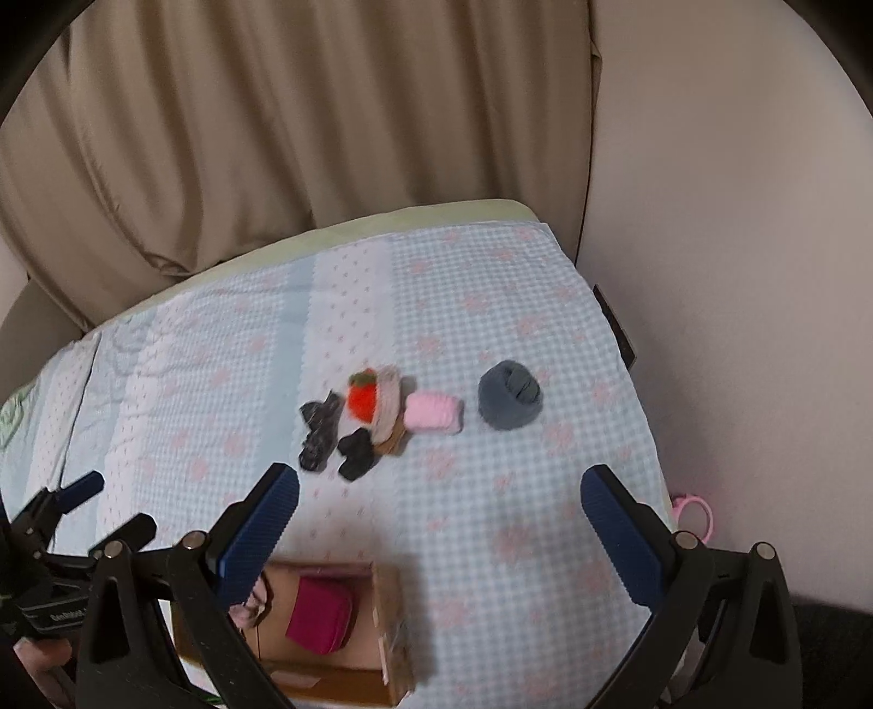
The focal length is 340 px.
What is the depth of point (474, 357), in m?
0.510
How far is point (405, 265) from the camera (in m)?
0.646
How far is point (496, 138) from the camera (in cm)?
71.6
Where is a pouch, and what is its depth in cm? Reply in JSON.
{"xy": [320, 613], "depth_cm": 29.0}
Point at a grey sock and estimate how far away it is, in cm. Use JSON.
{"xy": [510, 402], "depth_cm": 39.0}
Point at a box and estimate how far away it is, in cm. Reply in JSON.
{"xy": [390, 626], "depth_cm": 26.5}
